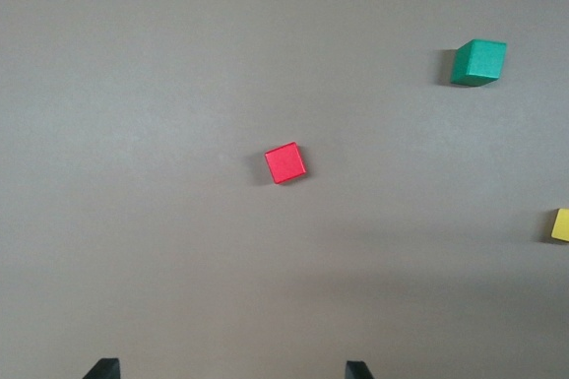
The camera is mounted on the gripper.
(1) What's the spatial distance between the red cube at pixel (284, 161) and the green cube at pixel (478, 62) (cm)?
Solution: 31.2 cm
